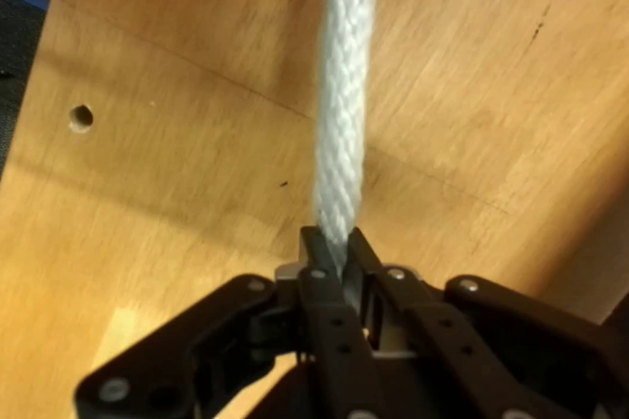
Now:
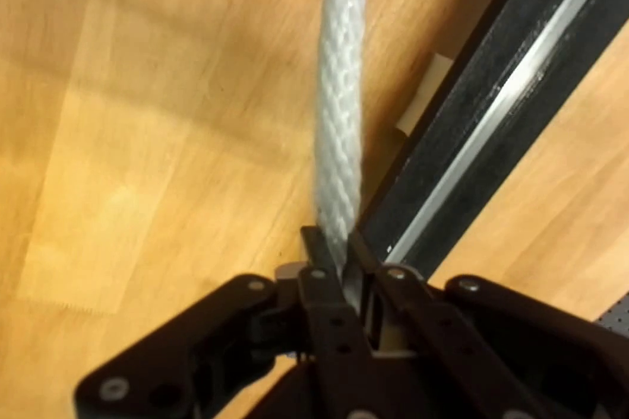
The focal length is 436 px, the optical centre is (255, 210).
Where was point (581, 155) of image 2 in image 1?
out of view
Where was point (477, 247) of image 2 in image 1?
out of view
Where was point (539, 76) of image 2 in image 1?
out of view
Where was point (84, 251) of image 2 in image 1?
out of view
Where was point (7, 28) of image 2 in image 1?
[11, 374]
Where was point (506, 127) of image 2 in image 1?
out of view
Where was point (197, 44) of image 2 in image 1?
hidden
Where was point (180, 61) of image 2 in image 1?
hidden
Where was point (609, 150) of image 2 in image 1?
out of view
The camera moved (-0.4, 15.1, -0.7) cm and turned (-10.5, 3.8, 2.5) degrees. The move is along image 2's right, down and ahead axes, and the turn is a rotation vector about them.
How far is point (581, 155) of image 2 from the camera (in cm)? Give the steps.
In image 1: out of view, so can't triangulate
Estimated depth ≈ 33.0 cm
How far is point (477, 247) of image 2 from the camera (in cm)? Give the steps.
In image 1: out of view, so can't triangulate
Estimated depth ≈ 37.1 cm
